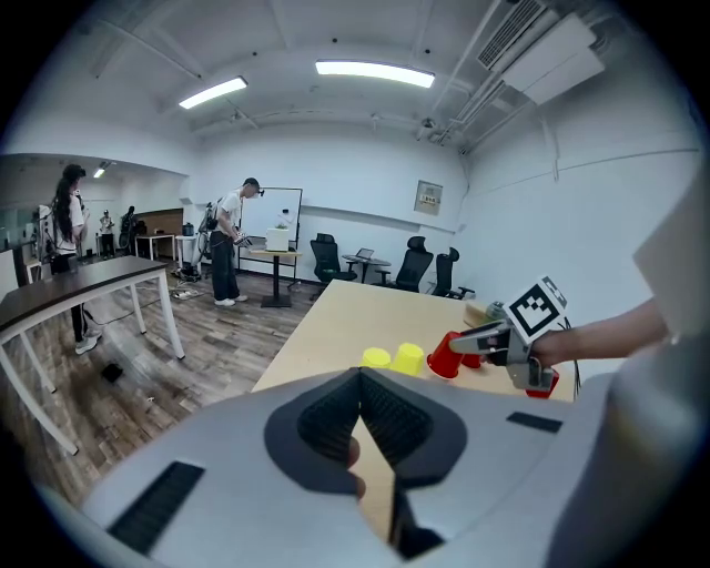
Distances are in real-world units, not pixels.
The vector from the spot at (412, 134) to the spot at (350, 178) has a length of 4.6 feet.
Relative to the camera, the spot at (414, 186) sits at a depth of 8.4 feet.
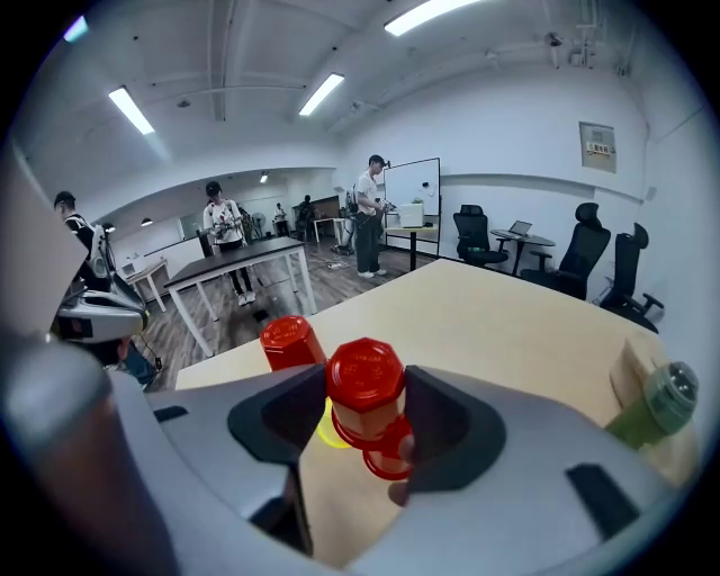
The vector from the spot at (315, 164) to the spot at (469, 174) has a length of 11.8 feet.
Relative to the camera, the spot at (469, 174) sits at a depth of 6.7 feet.
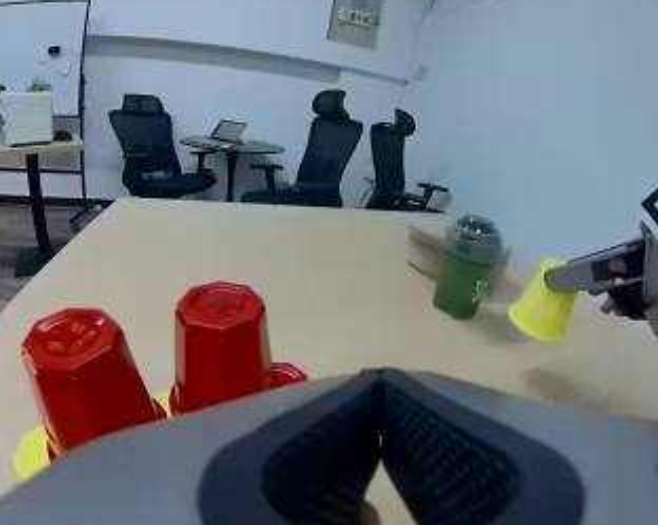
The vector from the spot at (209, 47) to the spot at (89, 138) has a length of 4.2 feet.
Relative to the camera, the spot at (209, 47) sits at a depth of 7.3 feet.
